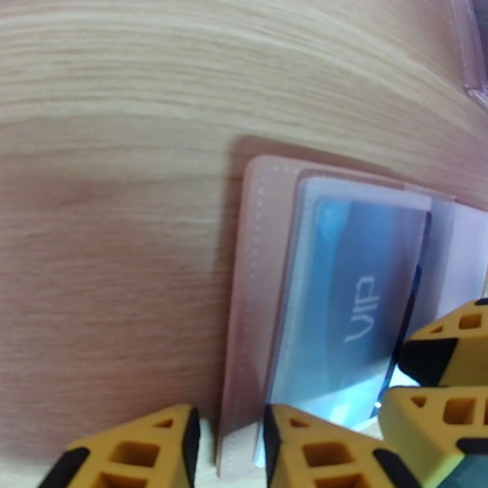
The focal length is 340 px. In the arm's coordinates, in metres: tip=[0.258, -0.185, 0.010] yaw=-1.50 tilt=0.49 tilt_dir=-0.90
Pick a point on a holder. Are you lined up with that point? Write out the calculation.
Holder: at (244, 306)
Spot straight below the gripper: (232, 415)
Gap right in the picture ~ 0.002 m
Gap up in the picture ~ 0.035 m
Picture right, in the arm's axes = (cos(yaw), sin(yaw)) = (cos(-1.50), sin(-1.50)) = (0.071, -0.997)
Picture up, in the arm's axes = (-sin(yaw), cos(yaw)) = (0.997, 0.071)
Move = gap right * picture right + gap up * picture up = 0.002 * (0.071, -0.997) + 0.035 * (0.997, 0.071) = (0.035, 0.000) m
Target = tip + move = (0.258, -0.185) + (0.035, 0.000) = (0.293, -0.185) m
Length of the move = sqrt(0.035**2 + 0.000**2) = 0.035 m
Lined up (within 0.02 m)? 0.035 >= 0.02, so no
